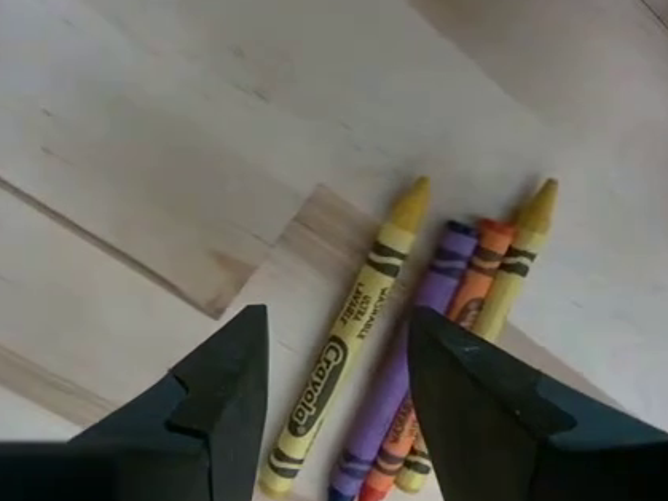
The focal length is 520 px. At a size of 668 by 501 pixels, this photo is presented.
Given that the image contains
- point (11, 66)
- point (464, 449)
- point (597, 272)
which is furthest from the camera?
point (597, 272)

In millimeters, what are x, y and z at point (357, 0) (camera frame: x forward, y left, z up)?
(116, -5, 56)

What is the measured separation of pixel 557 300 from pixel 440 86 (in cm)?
6.8

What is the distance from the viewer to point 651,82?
0.136 m

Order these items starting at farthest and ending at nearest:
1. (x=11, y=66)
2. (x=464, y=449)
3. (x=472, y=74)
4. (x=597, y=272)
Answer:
(x=597, y=272), (x=472, y=74), (x=11, y=66), (x=464, y=449)

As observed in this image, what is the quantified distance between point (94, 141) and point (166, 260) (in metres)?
0.032

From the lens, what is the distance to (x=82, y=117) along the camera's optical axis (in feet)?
0.364

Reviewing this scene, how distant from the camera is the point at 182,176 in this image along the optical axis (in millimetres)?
119

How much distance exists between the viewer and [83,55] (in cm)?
10.8

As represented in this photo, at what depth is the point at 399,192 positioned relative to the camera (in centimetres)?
13.0

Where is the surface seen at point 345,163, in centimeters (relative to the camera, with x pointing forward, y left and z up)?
(12.5, -0.3, 2.1)

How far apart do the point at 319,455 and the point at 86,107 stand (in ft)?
0.353

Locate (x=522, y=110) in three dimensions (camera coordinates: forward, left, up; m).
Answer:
(0.131, -0.046, 0.035)

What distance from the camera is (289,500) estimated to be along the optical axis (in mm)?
147

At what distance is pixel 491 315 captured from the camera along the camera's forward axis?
0.445 feet

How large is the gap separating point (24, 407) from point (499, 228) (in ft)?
0.417

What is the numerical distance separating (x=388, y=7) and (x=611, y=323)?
10.7 centimetres

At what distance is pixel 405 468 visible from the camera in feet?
0.470

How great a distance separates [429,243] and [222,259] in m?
0.052

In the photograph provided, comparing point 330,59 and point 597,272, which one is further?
point 597,272

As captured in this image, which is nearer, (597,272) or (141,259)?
(141,259)

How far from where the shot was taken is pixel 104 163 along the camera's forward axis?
0.375 feet
